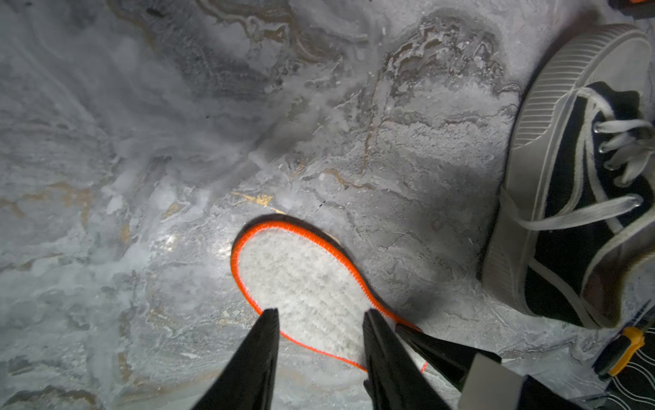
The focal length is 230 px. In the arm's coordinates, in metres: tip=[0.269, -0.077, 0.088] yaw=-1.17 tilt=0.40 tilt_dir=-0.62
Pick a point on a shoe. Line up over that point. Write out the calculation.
Shoe: pixel (574, 229)
Going straight down, the gripper lands at: (285, 238)
Offset right in the picture ≈ 0.215 m
Offset up in the picture ≈ 0.001 m
Picture right, in the arm's axes = (cos(yaw), sin(yaw)) = (cos(-1.17), sin(-1.17)) = (0.390, -0.921)
Picture up, in the arm's axes = (-sin(yaw), cos(yaw)) = (0.921, 0.390)
Move = offset right × picture right + offset up × picture up = 0.215 × (0.390, -0.921) + 0.001 × (0.921, 0.390) = (0.085, -0.198) m
Goal = tip + move = (0.269, -0.077) + (0.085, -0.198) = (0.354, -0.275) m
Distance to move = √(0.085² + (-0.198)²) = 0.215 m
Lined up before moving (within 0.02 m)? 0.215 ≥ 0.02, so no
